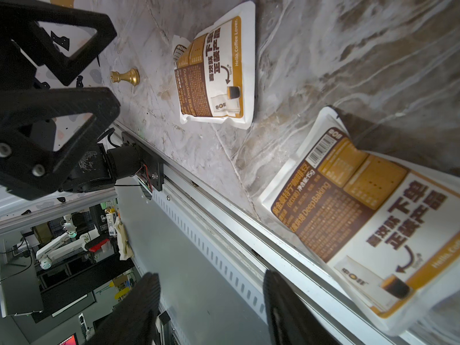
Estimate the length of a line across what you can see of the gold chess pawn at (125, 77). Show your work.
True span ≈ 5.0 cm
Edge pixels: (110, 77), (139, 77)
Apparent span = 139 - 110 = 29 px
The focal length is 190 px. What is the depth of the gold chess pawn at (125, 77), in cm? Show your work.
Depth = focal length * true span / apparent span = 190 * 5.0 / 29 = 32.8 cm
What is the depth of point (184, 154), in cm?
30.8
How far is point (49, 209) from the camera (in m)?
0.635
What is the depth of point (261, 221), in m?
0.217
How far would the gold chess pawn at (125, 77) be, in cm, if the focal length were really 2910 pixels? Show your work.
Depth = focal length * true span / apparent span = 2910 * 5.0 / 29 = 501.7 cm
